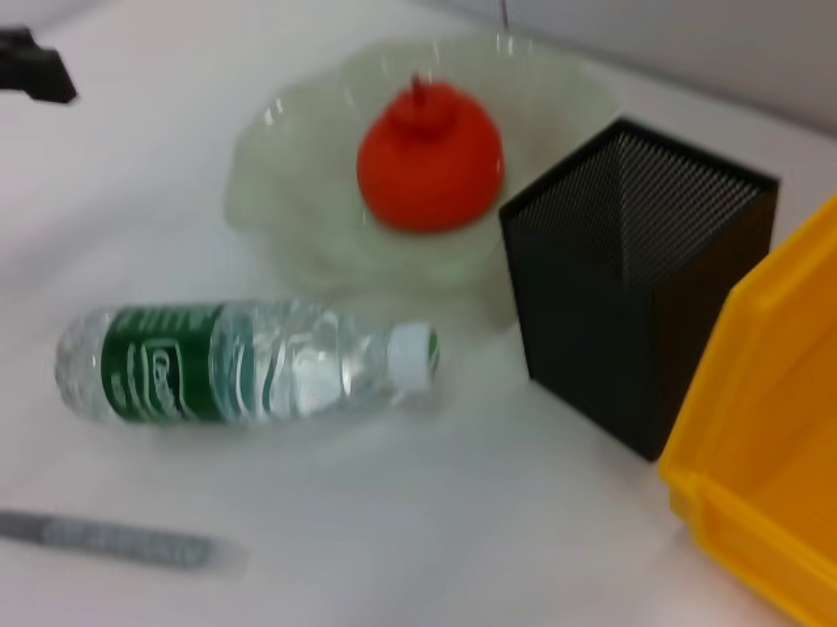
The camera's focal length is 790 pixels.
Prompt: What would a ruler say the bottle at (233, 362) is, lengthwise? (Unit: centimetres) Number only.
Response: 18.2

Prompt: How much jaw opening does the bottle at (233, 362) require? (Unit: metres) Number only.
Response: 0.057

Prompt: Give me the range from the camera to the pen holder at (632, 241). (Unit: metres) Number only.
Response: 0.359

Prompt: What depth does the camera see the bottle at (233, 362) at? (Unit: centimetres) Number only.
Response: 35.6

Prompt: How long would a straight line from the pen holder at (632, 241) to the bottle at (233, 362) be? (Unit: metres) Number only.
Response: 0.188

